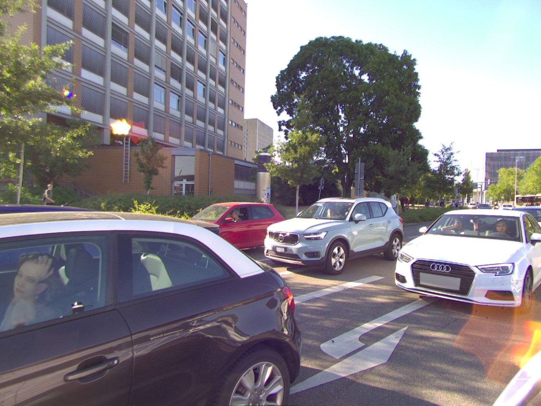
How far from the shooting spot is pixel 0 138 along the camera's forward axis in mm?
7581

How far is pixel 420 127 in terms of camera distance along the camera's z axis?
1343 inches

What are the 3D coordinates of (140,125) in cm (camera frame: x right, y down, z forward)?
(-1487, -848, 3795)

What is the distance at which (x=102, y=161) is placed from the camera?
2884cm

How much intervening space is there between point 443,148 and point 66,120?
3349 cm

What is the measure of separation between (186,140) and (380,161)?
26.3 metres

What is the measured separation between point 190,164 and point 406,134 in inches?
833

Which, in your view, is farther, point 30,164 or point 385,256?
point 30,164

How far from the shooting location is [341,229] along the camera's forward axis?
23.7ft

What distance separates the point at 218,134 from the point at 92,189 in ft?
98.4

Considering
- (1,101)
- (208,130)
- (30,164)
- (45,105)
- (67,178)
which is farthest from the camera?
(208,130)

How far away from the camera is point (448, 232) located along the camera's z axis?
6.68 m

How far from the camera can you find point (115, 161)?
93.9 ft

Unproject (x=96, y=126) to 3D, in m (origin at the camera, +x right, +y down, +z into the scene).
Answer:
(-14.20, -5.99, 27.06)

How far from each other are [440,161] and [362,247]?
29.5 metres

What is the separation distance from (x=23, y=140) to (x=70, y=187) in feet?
76.9

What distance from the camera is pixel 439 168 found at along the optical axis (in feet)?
105

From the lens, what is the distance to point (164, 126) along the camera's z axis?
138ft

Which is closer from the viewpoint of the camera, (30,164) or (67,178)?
(30,164)

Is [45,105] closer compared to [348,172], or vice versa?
[45,105]

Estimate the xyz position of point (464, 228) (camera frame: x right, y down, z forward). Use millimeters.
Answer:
(3844, 493, 6710)

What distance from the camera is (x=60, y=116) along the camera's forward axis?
28.4 m

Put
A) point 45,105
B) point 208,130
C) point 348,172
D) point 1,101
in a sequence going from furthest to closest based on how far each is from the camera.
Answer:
point 208,130, point 348,172, point 45,105, point 1,101
